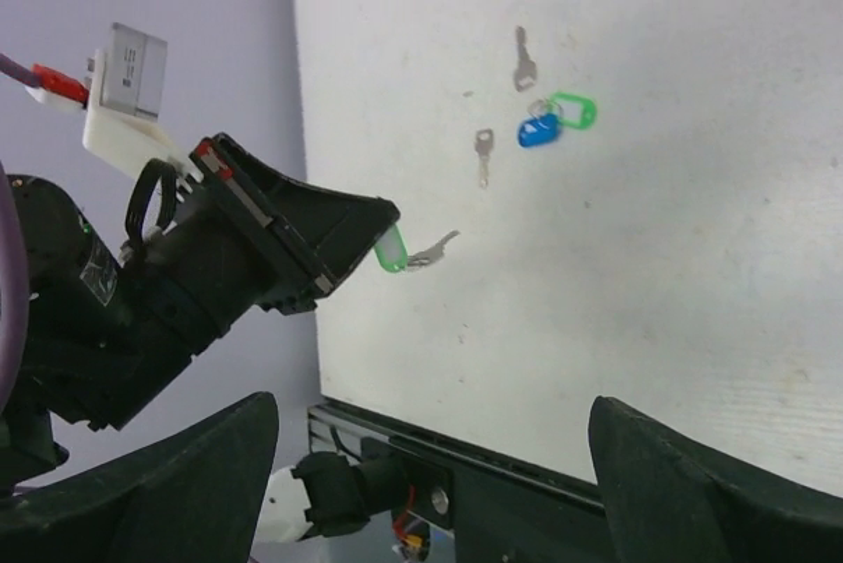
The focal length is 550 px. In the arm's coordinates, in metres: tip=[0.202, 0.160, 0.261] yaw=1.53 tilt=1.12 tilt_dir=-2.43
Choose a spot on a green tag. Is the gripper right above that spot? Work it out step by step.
Green tag: pixel (588, 108)
Spot straight below the gripper: (825, 330)
Offset right in the image ≈ -0.169 m
Offset up in the image ≈ 0.149 m
Image right, in the arm's axes = (cos(yaw), sin(yaw)) = (cos(1.53), sin(1.53)) = (0.041, 0.999)
Image up, in the arm's axes = (-sin(yaw), cos(yaw)) = (-0.999, 0.041)
Move = offset right × image right + offset up × image up = -0.169 × (0.041, 0.999) + 0.149 × (-0.999, 0.041) = (-0.156, -0.163) m
Goal = tip + move = (0.202, 0.160) + (-0.156, -0.163) = (0.046, -0.003) m
Length of the move = √((-0.156)² + (-0.163)²) = 0.226 m
Lined up (within 0.02 m)? 0.226 ≥ 0.02, so no
